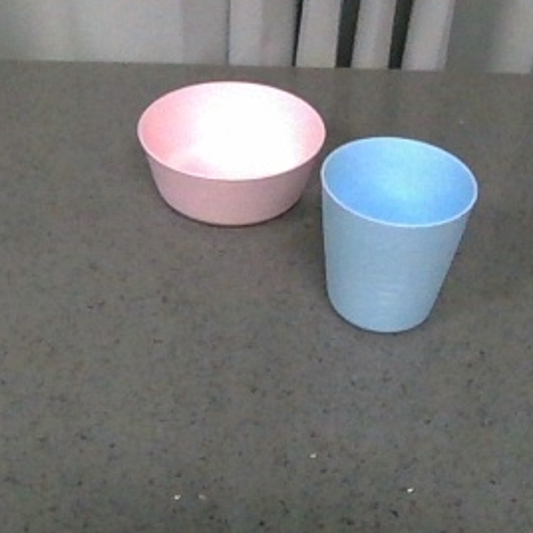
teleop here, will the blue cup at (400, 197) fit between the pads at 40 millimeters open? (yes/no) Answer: no
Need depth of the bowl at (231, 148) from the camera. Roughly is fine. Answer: 560 millimeters
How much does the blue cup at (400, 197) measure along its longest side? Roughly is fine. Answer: 103 millimeters
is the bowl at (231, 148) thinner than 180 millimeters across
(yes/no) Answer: yes
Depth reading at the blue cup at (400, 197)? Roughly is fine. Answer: 436 millimeters
